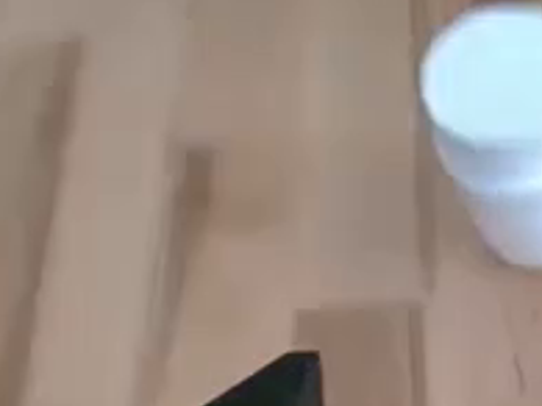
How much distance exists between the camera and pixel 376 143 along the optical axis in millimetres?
291

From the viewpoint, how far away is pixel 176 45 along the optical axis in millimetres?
348

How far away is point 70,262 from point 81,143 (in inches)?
1.89

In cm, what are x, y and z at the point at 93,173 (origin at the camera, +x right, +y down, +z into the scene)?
(-6.0, -1.0, 33.7)

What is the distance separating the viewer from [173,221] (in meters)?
0.312

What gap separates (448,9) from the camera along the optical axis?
0.991 ft

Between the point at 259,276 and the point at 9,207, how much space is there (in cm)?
10.8

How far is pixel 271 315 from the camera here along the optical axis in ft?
0.916

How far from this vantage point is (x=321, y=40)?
320 mm

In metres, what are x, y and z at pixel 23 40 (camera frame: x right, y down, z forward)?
(-0.094, -0.064, 0.385)

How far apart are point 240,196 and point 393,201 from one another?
0.054 meters

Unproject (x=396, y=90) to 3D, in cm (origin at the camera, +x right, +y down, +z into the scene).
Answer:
(4.2, -3.7, 29.7)

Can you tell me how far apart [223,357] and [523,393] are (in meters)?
0.094

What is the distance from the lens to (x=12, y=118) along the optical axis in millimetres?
368

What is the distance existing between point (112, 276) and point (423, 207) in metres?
0.108

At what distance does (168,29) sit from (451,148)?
0.586ft

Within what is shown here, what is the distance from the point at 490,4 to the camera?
29.6 centimetres

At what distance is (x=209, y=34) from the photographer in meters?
0.344
